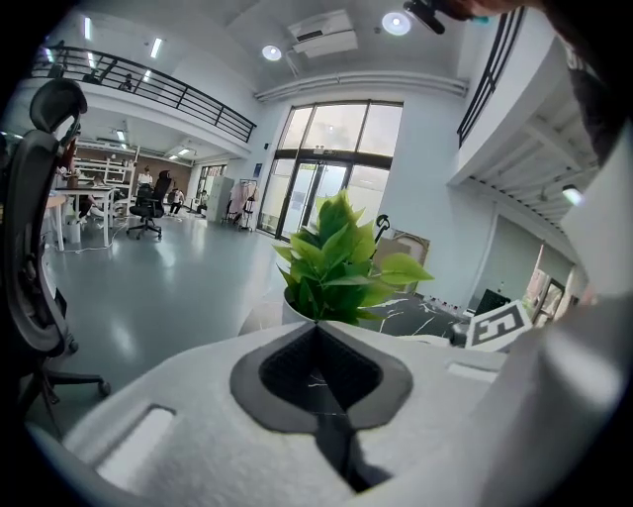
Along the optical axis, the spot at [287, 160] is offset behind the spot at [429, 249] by 1.67m.
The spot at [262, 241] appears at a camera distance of 3.82m.
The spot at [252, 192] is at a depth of 3.97m.
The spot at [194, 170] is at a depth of 5.68m.
